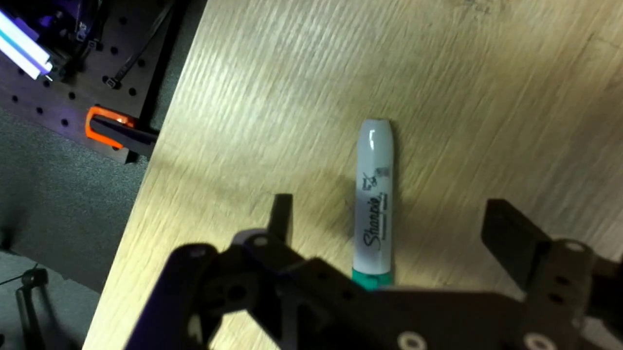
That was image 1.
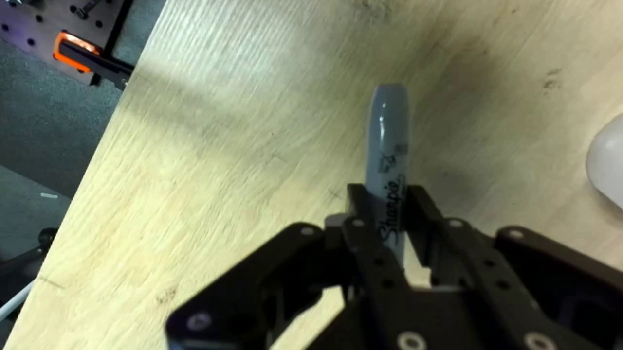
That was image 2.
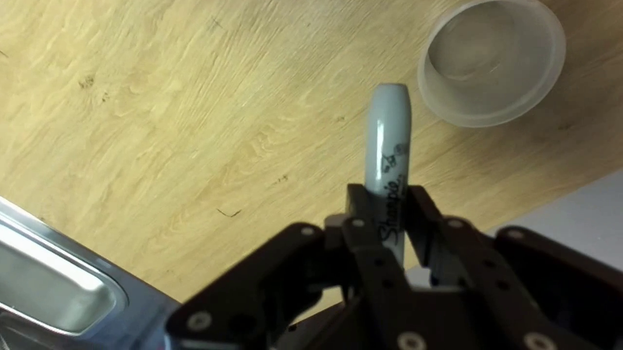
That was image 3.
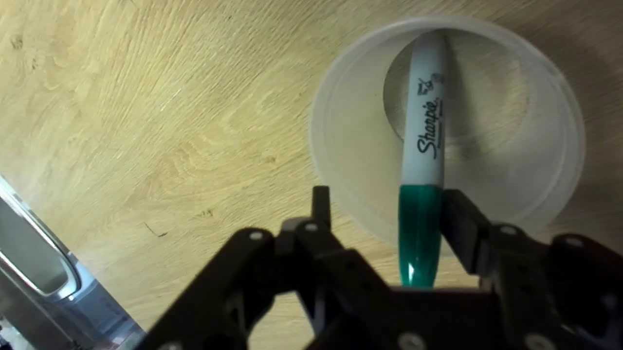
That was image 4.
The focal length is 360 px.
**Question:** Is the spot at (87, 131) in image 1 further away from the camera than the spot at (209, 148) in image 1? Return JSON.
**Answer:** {"value": true}

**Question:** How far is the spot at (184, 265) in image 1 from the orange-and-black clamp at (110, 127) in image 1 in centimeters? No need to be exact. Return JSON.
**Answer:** {"value_cm": 22}

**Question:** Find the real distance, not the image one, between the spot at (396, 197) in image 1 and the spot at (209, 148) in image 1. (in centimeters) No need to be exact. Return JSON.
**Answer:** {"value_cm": 12}

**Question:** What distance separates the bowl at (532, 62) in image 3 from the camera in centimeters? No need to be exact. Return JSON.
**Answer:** {"value_cm": 32}

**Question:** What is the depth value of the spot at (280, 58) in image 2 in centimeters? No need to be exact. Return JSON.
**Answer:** {"value_cm": 29}

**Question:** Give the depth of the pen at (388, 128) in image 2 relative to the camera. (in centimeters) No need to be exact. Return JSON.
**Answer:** {"value_cm": 15}

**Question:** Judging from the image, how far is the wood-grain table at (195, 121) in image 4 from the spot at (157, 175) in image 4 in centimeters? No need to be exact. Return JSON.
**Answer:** {"value_cm": 11}

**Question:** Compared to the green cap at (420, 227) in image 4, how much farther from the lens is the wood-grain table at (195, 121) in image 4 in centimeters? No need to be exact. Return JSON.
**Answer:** {"value_cm": 16}

